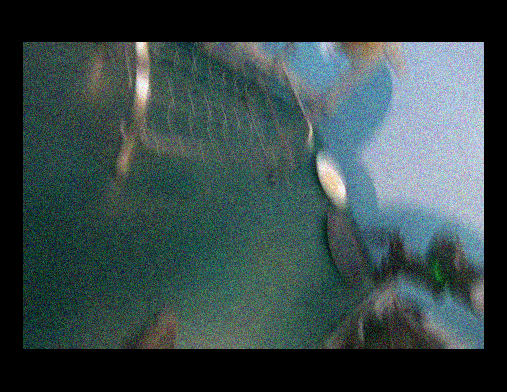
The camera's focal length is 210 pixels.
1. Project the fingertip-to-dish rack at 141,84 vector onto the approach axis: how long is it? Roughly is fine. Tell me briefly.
Approx. 162 millimetres.
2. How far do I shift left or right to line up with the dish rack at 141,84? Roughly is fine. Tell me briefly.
Should be 139 millimetres left.
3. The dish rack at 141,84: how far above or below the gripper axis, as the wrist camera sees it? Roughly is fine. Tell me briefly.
Roughly 81 millimetres up.
